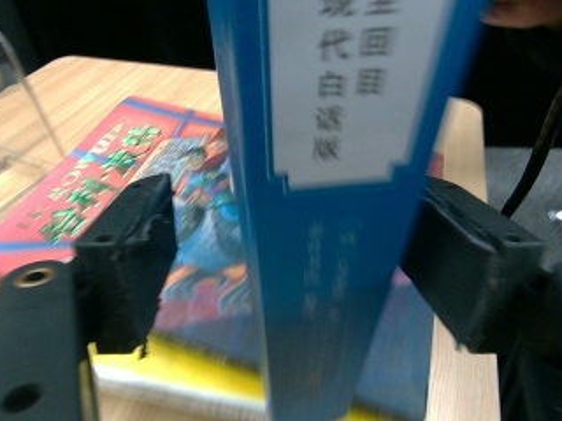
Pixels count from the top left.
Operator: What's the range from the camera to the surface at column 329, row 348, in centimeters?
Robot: 11.5 cm
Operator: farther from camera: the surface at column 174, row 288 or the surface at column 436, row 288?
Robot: The surface at column 174, row 288
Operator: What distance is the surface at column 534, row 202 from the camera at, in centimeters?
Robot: 124.9 cm
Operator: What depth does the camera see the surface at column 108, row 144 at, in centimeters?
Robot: 25.7 cm
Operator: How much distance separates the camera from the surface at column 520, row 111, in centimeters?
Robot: 124.8 cm
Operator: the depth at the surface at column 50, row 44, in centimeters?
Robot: 124.8 cm
